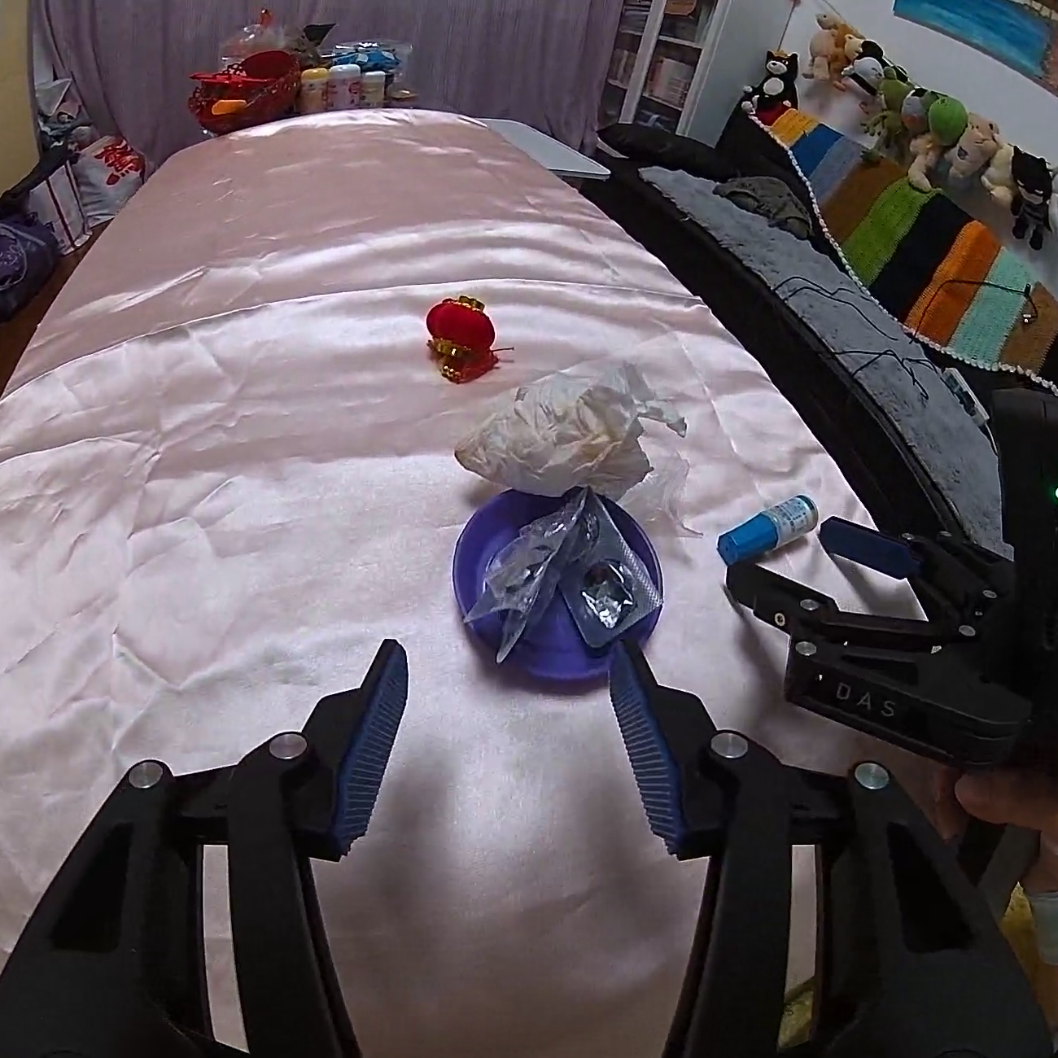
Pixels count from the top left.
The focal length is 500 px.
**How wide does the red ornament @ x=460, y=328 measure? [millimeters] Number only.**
34

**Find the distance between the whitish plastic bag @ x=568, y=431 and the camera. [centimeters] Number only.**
16.5

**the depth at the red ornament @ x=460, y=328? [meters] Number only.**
0.239

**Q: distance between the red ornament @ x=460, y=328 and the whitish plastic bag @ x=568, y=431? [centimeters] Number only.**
11.0

